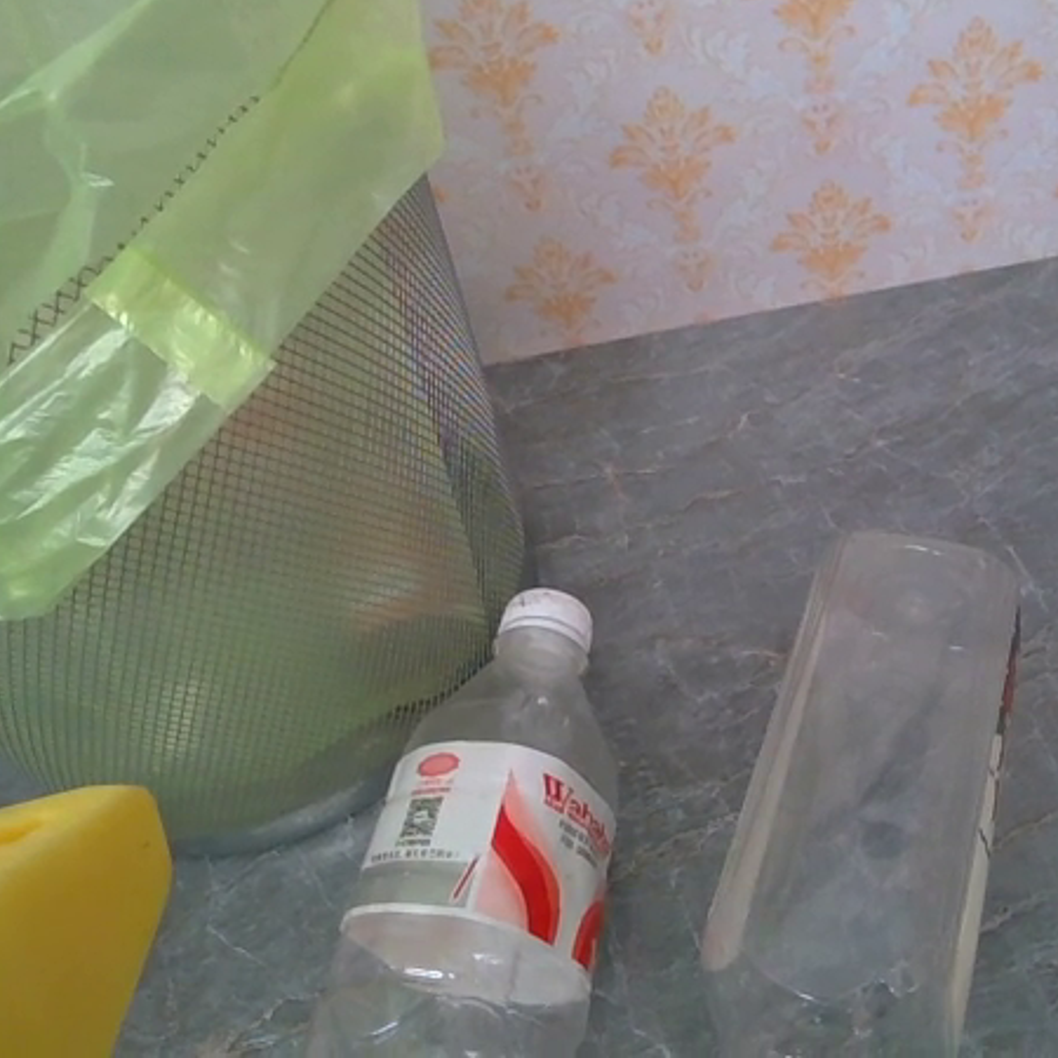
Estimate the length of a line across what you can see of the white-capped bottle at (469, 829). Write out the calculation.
Actual size ≈ 6.5 cm
Edges: (381, 815), (609, 853)
Apparent size = √((609 − 381)² + (853 − 815)²) = 231 px
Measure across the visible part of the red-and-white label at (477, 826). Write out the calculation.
Actual size ≈ 6.6 cm
Edges: (389, 792), (606, 877)
Apparent size = √((606 − 389)² + (877 − 792)²) = 233 px
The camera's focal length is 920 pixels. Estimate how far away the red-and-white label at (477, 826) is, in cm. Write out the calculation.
Distance = focal length × actual size / apparent size = 920 × 6.6 / 233 = 26.1 cm
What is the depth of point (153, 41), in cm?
15.6
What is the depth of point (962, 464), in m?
0.384
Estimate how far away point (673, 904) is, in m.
0.279
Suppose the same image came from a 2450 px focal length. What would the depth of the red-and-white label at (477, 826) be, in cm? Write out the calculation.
Distance = focal length × actual size / apparent size = 2450 × 6.6 / 233 = 69.4 cm
